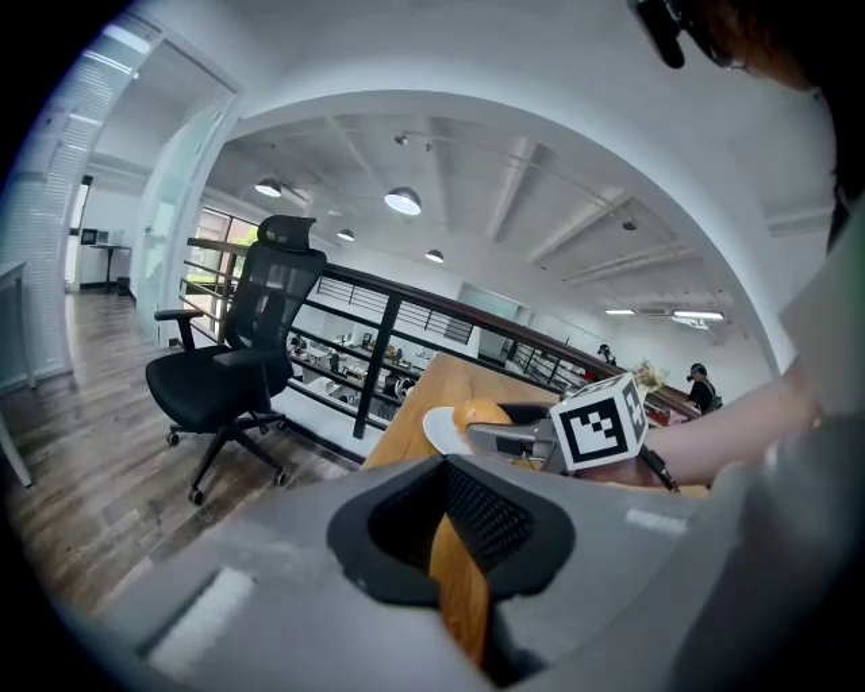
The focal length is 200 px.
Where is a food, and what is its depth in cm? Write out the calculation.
Position in the image: (469, 411)
Endpoints: (456, 425), (499, 408)
Apparent span = √((499 - 456)² + (425 - 408)²) = 46 px
Real span ≈ 6.6 cm
Depth = focal length × real span / apparent span = 200 × 6.6 / 46 = 28.7 cm
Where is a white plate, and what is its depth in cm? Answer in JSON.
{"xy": [439, 429], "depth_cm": 30.0}
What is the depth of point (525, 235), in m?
4.48
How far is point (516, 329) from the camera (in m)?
0.88
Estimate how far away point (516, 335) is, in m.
0.88
